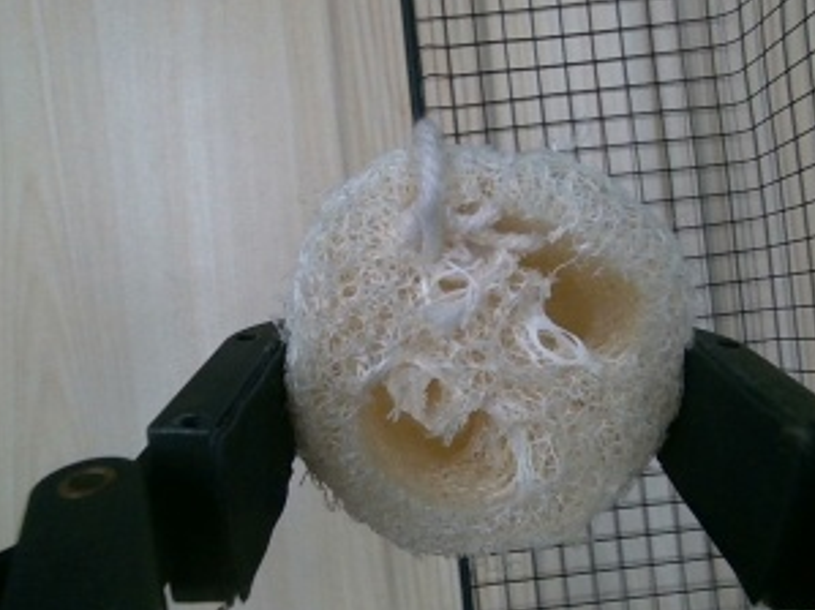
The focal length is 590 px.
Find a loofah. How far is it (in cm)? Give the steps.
Position in the image: (489, 322)
Edges: (438, 550), (529, 155)
Span in pixels = sqrt((529 - 438)^2 + (550 - 155)^2) = 405 px
Actual span ≈ 5.7 cm
Depth = focal length * actual span / span in pixels = 590 * 5.7 / 405 = 8.3 cm
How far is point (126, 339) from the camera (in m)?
0.26
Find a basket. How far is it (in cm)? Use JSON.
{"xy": [710, 91], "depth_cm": 25.9}
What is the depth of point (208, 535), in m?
0.07
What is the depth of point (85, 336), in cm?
25.8
